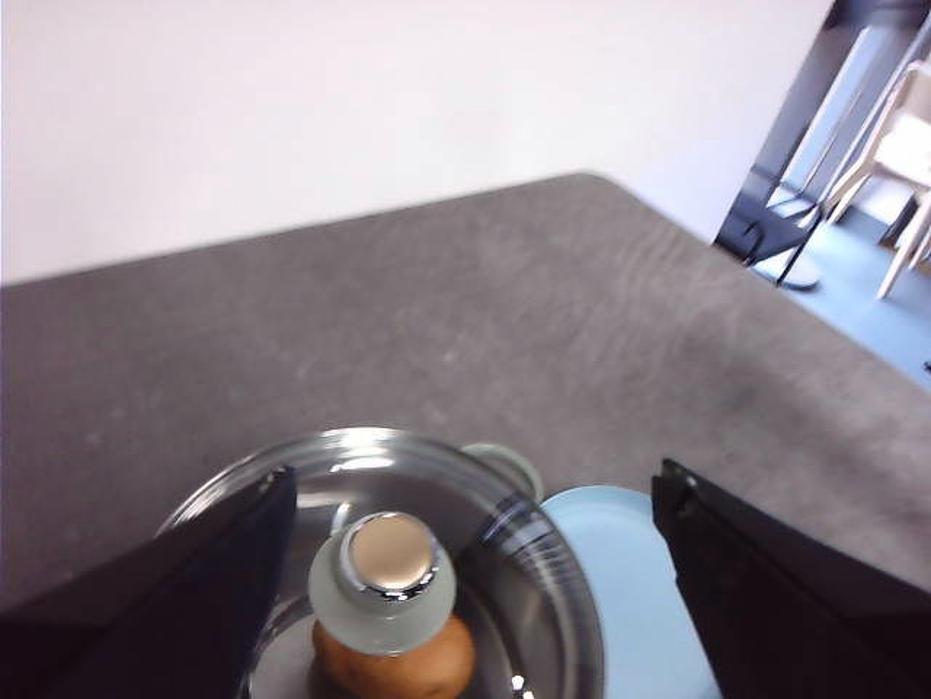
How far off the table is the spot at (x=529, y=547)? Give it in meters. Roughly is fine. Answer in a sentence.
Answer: Measured up from the table, the spot at (x=529, y=547) is at 0.12 metres.
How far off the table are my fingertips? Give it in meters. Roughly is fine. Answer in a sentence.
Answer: To bring its tips level with the table, the hand must descend 0.36 metres.
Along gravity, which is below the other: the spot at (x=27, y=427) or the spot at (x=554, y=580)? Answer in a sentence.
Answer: Of the spot at (x=27, y=427) and the spot at (x=554, y=580), the spot at (x=27, y=427) is lower.
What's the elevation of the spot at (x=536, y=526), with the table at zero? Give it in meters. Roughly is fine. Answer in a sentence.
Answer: The spot at (x=536, y=526) is 0.12 metres above the table.
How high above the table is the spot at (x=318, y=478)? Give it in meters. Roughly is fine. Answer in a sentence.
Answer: The spot at (x=318, y=478) is 0.12 metres above the table.
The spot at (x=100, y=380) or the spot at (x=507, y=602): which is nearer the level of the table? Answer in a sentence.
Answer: Of the spot at (x=100, y=380) and the spot at (x=507, y=602), the spot at (x=100, y=380) is lower.
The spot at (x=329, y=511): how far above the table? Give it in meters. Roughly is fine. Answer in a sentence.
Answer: Relative to the table, the height of the spot at (x=329, y=511) is 0.10 metres.
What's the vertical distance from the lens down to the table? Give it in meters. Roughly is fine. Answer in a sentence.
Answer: The lens's height over the table is 0.46 metres.
